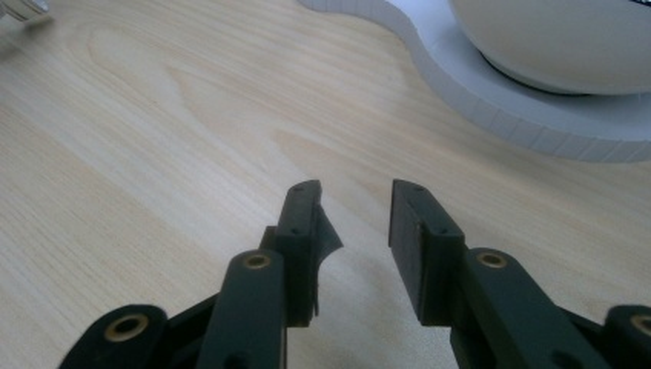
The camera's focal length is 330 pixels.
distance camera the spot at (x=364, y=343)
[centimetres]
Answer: 11.4 cm or so.
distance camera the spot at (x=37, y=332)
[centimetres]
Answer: 12.1 cm or so.
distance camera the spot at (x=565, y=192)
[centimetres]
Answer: 14.2 cm or so.
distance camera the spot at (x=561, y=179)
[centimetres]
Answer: 14.5 cm or so.
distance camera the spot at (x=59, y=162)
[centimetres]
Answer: 16.1 cm or so.
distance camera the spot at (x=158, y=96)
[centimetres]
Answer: 18.2 cm or so.
